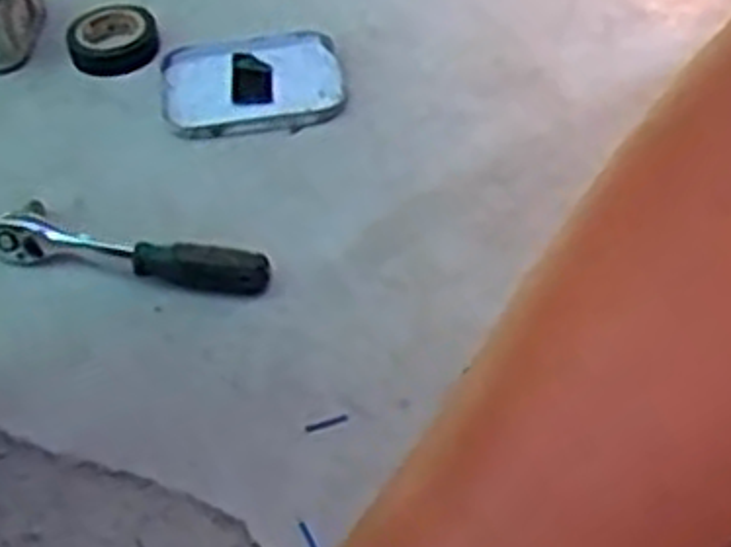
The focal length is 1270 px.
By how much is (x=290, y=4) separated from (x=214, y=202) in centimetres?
17.9

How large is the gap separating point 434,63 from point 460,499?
516mm

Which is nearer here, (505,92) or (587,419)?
(587,419)

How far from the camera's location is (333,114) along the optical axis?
28.71 inches

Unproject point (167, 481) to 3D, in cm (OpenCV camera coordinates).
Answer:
(-8.9, 9.3, 56.7)

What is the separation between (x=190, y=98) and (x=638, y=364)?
51.4cm

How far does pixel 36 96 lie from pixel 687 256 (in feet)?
1.828

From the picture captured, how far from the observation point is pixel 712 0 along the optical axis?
0.796m

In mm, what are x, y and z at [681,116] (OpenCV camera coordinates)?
(72, -36, 294)

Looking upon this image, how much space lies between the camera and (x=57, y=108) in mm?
748

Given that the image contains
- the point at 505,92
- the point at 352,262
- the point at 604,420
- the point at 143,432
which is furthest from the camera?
the point at 505,92

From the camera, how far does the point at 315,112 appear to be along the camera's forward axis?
0.727 metres

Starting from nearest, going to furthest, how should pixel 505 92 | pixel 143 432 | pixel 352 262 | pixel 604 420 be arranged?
pixel 604 420
pixel 143 432
pixel 352 262
pixel 505 92

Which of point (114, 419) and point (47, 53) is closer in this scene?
point (114, 419)

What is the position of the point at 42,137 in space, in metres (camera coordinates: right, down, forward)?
(-0.188, -0.079, 0.728)

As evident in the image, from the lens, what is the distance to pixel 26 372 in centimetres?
61.1

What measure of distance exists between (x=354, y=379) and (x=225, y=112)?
0.698 feet

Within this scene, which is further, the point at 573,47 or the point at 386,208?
the point at 573,47

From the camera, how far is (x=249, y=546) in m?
0.546

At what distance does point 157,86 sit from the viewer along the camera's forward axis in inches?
29.87

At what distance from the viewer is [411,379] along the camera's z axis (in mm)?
598

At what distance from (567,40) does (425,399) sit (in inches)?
11.10

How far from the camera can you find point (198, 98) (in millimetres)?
747
